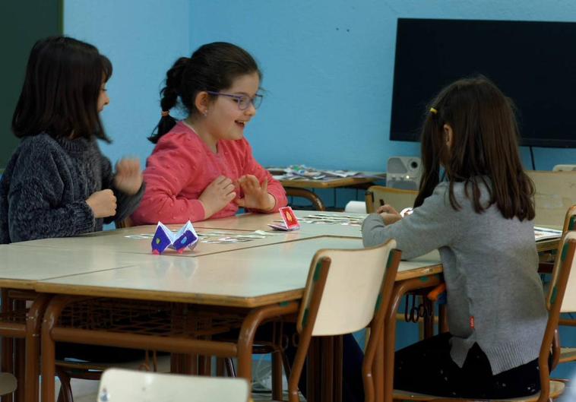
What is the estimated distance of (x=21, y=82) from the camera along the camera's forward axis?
7.30m

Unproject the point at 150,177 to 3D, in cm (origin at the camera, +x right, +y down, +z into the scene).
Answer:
(-45, -8, 548)

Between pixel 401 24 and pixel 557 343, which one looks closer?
pixel 557 343

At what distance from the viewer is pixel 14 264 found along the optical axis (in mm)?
3695

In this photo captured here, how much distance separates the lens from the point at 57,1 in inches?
298

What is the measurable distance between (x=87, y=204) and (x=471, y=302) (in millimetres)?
1150

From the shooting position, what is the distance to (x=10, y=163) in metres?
4.67

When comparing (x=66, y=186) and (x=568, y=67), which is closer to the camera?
(x=66, y=186)

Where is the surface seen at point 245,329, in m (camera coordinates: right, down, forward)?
(-0.08, 0.24, 3.14)

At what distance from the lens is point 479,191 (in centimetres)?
411

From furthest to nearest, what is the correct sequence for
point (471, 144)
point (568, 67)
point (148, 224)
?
point (568, 67)
point (148, 224)
point (471, 144)

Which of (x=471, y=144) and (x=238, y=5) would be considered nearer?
(x=471, y=144)

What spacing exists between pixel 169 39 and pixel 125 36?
0.86m

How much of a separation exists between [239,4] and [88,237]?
516cm

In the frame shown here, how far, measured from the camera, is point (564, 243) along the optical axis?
393 centimetres

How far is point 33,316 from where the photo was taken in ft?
11.2

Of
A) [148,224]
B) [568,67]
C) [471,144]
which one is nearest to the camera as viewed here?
[471,144]

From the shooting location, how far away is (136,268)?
3.66 meters

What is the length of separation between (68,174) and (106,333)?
1.32 m

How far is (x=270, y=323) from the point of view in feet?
16.0

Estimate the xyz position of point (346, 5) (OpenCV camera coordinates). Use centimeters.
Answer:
(32, -109, 928)

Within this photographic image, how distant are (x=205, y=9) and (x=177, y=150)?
13.9 feet

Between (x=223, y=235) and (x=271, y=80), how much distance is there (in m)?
4.79
